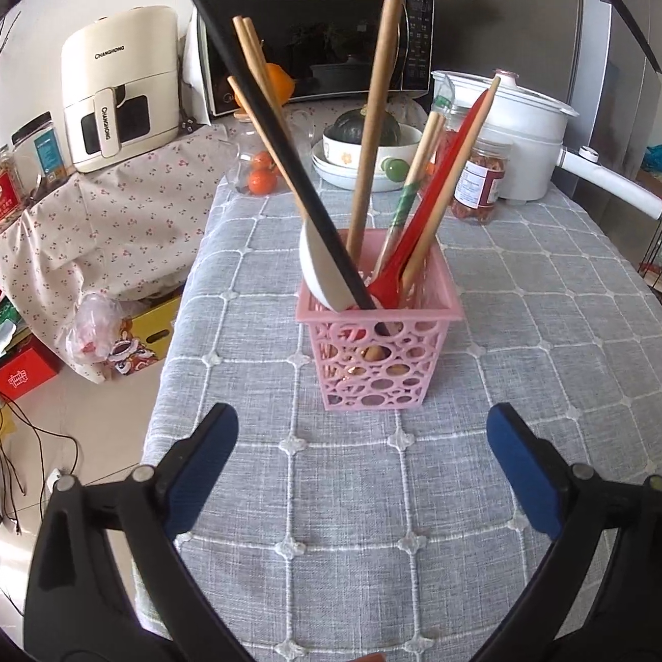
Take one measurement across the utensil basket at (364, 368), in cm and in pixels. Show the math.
Actual span ≈ 7.8 cm
Opposite edges: (314, 357), (462, 312)
Span in pixels = sqrt((462 - 314)^2 + (357 - 312)^2) = 155 px
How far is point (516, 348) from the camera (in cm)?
24.7
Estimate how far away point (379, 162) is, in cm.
36.8
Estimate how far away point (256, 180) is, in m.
0.393
